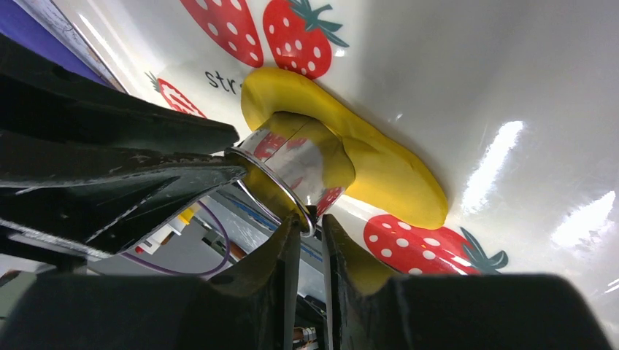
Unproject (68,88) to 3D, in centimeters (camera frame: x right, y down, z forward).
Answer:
(-9.9, -3.7, 12.7)

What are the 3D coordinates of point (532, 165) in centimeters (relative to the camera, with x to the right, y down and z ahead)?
(6.8, -0.4, 9.6)

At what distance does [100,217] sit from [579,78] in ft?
0.586

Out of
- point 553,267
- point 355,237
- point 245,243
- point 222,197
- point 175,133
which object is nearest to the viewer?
point 553,267

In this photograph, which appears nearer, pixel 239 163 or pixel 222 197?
pixel 239 163

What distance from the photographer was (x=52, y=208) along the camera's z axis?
0.414ft

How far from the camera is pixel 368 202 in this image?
174mm

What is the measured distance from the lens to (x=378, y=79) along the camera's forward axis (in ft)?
0.356

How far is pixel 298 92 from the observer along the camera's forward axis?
0.135 meters

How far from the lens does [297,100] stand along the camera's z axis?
0.141 meters

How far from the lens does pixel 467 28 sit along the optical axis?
0.256 feet

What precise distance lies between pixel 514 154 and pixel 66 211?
0.173m

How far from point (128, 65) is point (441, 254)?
282 millimetres

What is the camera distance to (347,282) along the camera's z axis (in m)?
0.067

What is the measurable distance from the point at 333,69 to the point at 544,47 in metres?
0.067

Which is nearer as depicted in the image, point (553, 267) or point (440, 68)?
point (440, 68)

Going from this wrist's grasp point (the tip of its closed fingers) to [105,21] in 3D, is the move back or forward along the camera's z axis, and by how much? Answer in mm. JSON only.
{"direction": "forward", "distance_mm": 72}

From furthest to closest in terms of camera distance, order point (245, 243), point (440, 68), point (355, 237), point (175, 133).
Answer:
point (245, 243)
point (355, 237)
point (175, 133)
point (440, 68)

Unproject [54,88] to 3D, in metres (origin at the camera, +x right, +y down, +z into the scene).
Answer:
(-0.101, -0.035, 0.122)

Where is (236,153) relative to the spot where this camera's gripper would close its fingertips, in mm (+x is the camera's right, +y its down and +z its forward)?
(-35, -30, 1)

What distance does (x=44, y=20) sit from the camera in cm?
32.4

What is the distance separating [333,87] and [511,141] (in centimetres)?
6.6

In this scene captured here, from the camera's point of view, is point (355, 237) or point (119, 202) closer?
point (119, 202)

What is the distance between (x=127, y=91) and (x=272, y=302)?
346mm

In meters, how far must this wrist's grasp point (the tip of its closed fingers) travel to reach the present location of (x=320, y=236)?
0.162

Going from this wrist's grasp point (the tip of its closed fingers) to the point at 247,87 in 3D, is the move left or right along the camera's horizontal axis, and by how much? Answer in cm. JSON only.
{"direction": "left", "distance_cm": 3.2}

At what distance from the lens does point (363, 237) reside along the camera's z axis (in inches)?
8.19
